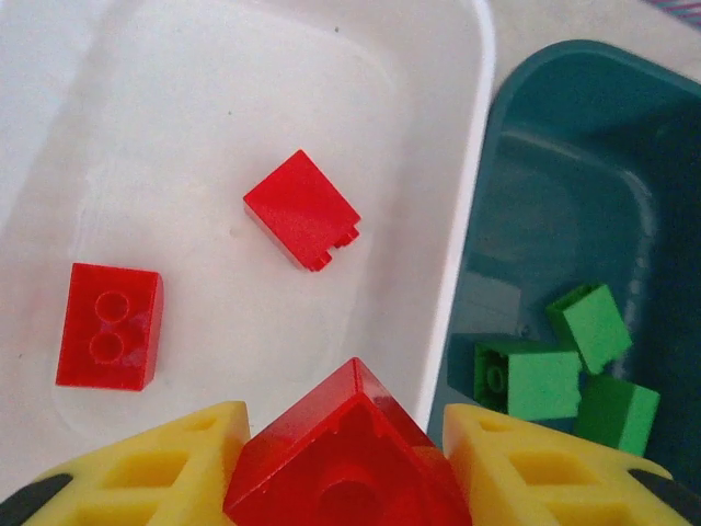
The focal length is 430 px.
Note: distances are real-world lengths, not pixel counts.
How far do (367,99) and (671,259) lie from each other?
0.194 metres

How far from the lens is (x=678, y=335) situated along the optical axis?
0.753 feet

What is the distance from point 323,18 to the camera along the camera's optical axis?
0.684 ft

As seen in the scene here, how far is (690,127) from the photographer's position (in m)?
0.205

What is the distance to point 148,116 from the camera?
192 mm

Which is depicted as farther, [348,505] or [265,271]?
[265,271]

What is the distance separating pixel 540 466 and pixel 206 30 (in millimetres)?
213

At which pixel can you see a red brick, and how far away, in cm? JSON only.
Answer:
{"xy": [351, 477], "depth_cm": 7.3}

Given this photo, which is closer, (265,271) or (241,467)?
(241,467)

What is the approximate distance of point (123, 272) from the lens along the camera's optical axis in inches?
6.64

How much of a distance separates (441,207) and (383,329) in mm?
62

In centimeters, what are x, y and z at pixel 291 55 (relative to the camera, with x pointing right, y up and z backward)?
(-2.5, 10.1, -20.6)

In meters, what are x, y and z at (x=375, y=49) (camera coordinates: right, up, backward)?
(0.015, 0.107, -0.214)

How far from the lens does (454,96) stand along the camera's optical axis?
0.571ft

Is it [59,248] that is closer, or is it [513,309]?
[59,248]

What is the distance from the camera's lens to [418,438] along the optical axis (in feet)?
0.271

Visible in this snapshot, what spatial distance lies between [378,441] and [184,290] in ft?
0.477

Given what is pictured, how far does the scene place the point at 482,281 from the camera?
0.230 metres

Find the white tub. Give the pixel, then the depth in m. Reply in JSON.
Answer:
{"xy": [220, 99], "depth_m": 0.199}
